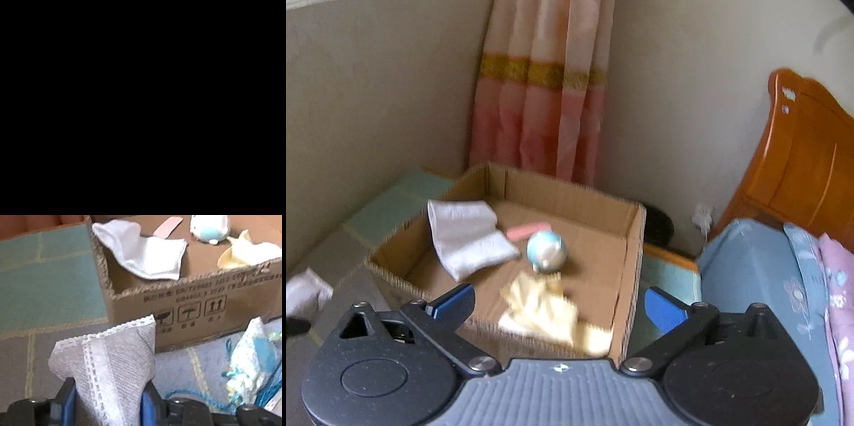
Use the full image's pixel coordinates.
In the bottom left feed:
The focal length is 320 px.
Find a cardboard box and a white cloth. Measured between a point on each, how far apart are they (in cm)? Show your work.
Cardboard box: at (241, 290), depth: about 25.5 cm
White cloth: at (142, 249), depth: about 36.6 cm
Difference across the image: about 9.1 cm
Depth difference = 36.6 - 25.5 = 11.1 cm
Total distance = sqrt(difference across the image^2 + depth difference^2) = sqrt(9.1^2 + 11.1^2) = 14.4 cm
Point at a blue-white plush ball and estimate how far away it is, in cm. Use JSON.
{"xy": [209, 224], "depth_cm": 35.5}
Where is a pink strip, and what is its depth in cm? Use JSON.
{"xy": [166, 228], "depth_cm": 41.6}
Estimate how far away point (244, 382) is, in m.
0.225
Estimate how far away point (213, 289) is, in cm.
24.7
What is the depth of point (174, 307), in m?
0.252
